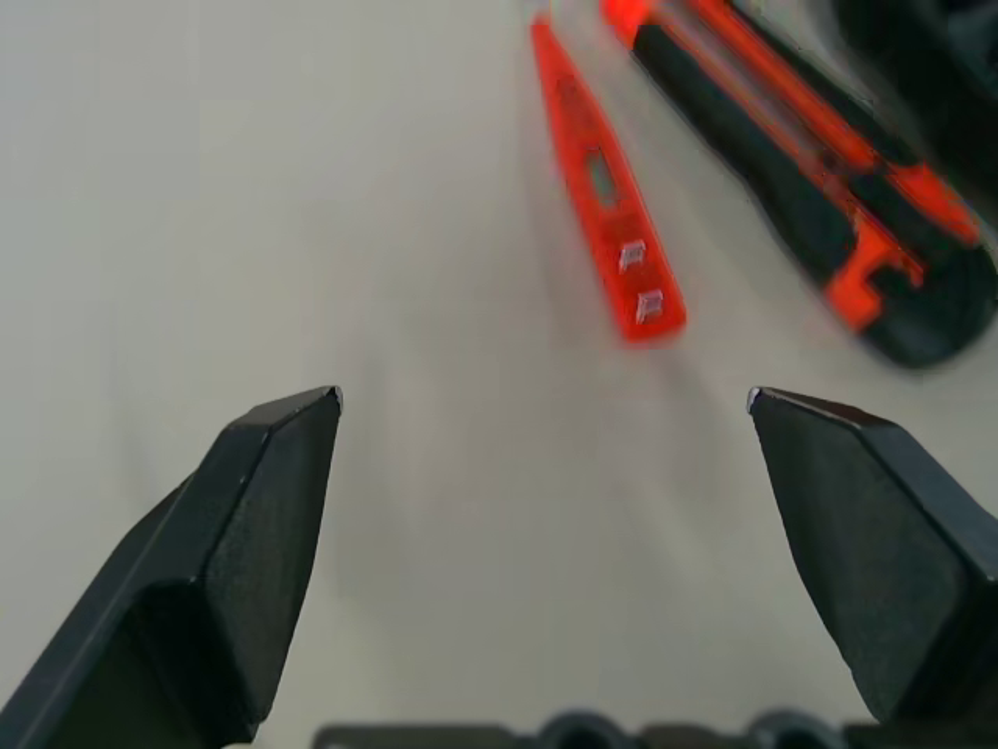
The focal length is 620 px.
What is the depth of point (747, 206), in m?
0.173
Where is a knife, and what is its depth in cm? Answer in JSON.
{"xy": [796, 164], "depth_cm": 16.2}
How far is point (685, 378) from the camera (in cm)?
16.1
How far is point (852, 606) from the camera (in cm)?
7.4
